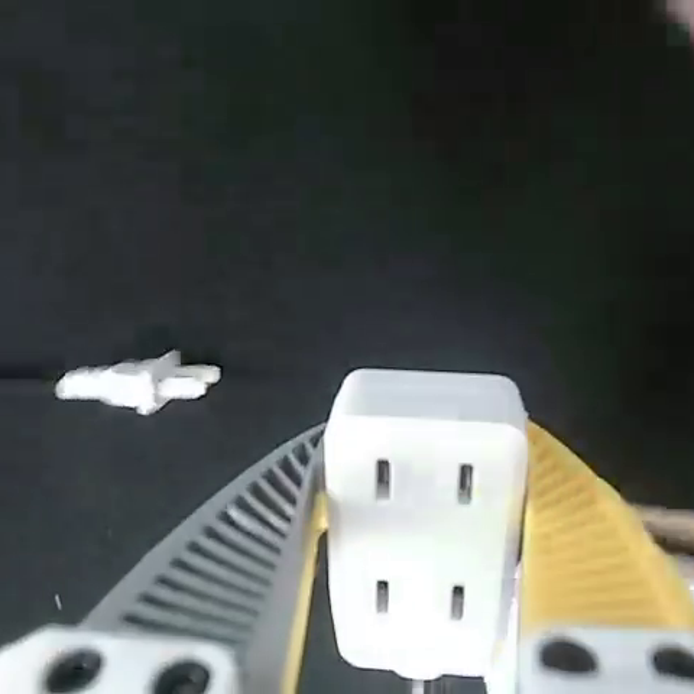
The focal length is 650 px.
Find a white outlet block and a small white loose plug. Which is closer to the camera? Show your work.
White outlet block: at (420, 508), depth ≈ 11.2 cm
Small white loose plug: at (139, 385), depth ≈ 23.8 cm
Comparison: 11.2 < 23.8
Answer: white outlet block
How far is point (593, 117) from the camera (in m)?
0.216
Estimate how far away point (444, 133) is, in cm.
22.0
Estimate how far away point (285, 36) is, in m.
0.216
